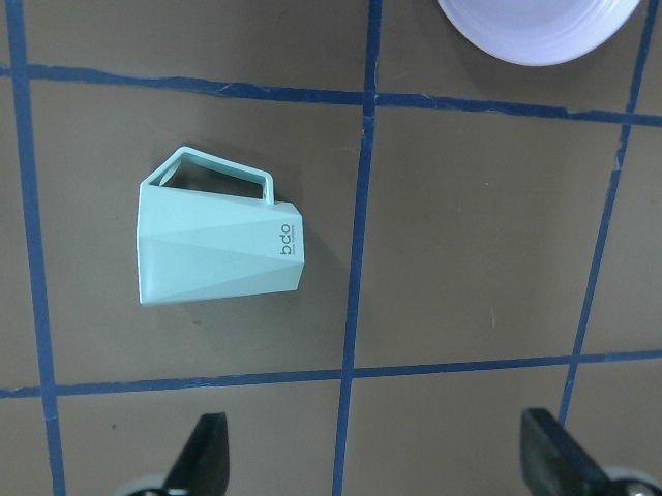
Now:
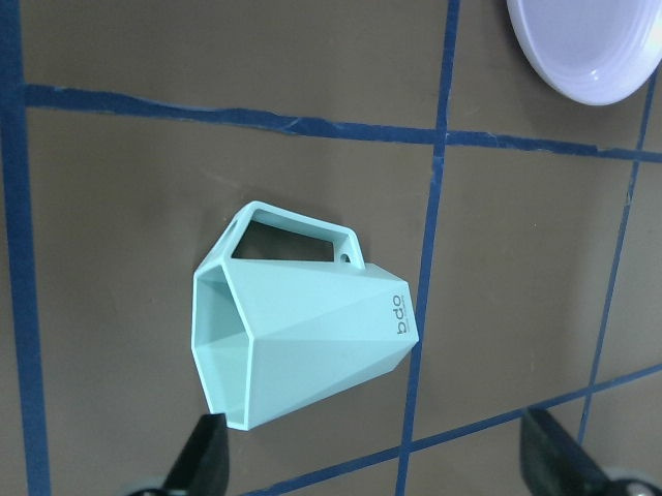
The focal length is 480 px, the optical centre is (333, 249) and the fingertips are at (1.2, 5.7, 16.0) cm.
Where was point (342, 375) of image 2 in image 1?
[226, 278]
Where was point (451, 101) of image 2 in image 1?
[379, 67]
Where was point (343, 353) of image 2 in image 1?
[225, 260]
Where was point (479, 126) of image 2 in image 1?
[412, 89]
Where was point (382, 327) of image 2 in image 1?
[265, 246]
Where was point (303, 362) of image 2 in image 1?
[185, 261]
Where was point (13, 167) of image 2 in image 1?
[23, 120]
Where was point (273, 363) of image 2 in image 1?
[157, 257]
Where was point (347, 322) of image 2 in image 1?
[229, 238]
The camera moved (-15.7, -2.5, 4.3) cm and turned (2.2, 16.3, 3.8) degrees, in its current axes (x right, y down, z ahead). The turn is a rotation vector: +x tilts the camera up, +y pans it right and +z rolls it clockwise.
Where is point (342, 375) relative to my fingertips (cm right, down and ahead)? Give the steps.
In image 1: (226, 278)
Lens distortion: small
Without the rotation = (226, 278) rotated by (-2.2, -16.3, -3.8) degrees = (71, 314)
Parallax in x = 71 - 342 = -271 px
Pixels from centre = 71 - 333 = -262 px
Depth = (focal length · move right - pixels from centre · move ahead) / parallax = (480 · (-15.7) - (-262) · 4.3) / (-271) = (-7536 - (-1126.6)) / (-271) = -6409.4 / (-271) = 23.7 cm
Right of the camera = (x - centre x) · depth / focal length = (342 - 333) · 23.7 / 480 = 0.4 cm
Down from the camera = (y - centre y) · depth / focal length = (375 - 249) · 23.7 / 480 = 6.2 cm
From the fingertips = (right, down, depth) - fingertips = (0.4, 6.2, 23.7) - (1.2, 5.7, 16.0) = (-0.8, 0.5, 7.7) cm
Between the fingers? no
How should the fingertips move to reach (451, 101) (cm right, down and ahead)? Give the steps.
In image 1: (379, 67)
Lens distortion: small
Without the rotation = (379, 67) rotated by (-2.2, -16.3, -3.8) degrees = (230, 87)
Parallax in x = 230 - 451 = -221 px
Pixels from centre = 230 - 333 = -103 px
Depth = (focal length · move right - pixels from centre · move ahead) / parallax = (480 · (-15.7) - (-103) · 4.3) / (-221) = (-7536 - (-442.9)) / (-221) = -7093.1 / (-221) = 32.1 cm
Right of the camera = (x - centre x) · depth / focal length = (451 - 333) · 32.1 / 480 = 7.9 cm
Down from the camera = (y - centre y) · depth / focal length = (101 - 249) · 32.1 / 480 = -9.9 cm
From the fingertips = (right, down, depth) - fingertips = (7.9, -9.9, 32.1) - (1.2, 5.7, 16.0) = (6.7, -15.6, 16.1) cm
Between the fingers? no
